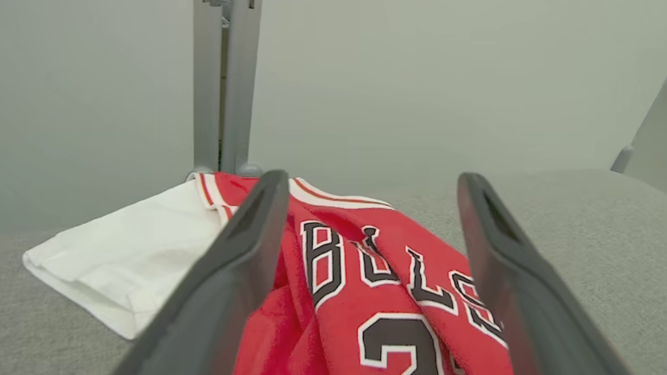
From the camera, how far is the garment at (367, 348) in millimeters?
Answer:
194
From the camera, how far is point (247, 33) in millimeters?
Answer:
536
From the camera, how far is point (625, 206) in millimeters?
Answer:
458
From the camera, how far is point (365, 143) in millimeters?
Answer:
705
From the camera, how far is point (139, 241) in millimeters?
Answer:
280
From the camera, how far is point (87, 368) in millimeters?
Answer:
208
